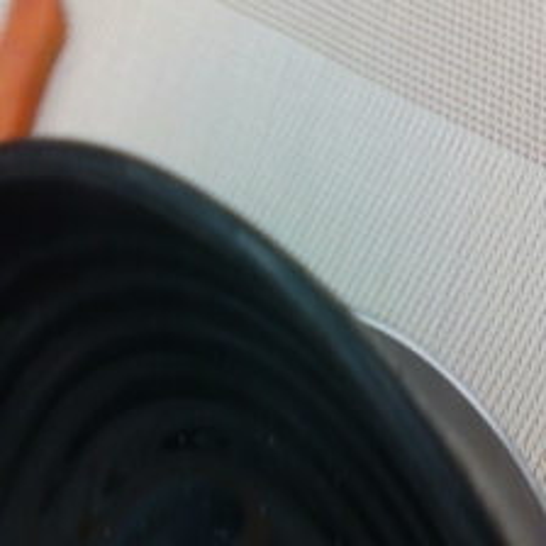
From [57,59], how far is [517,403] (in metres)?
0.161

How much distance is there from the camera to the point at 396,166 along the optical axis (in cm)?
18.1

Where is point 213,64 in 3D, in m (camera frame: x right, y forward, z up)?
(-0.022, 0.195, 0.045)

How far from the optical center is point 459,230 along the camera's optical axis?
175mm

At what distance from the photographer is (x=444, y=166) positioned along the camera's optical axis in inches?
7.04

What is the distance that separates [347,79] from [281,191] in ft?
0.103

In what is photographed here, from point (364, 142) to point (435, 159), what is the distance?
2.1 centimetres

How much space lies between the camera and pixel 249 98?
0.629ft

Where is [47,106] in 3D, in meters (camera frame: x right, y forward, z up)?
(-0.078, 0.201, 0.037)

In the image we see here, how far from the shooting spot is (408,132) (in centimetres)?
18.2

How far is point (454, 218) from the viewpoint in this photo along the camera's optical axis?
0.176 metres

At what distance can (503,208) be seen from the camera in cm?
17.4

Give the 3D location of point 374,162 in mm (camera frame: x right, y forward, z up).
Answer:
(28, 182, 23)

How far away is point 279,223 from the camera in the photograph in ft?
0.603

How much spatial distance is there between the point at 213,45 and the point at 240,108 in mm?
18

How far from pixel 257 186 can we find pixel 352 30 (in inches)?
1.76

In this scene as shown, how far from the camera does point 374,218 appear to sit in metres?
0.180
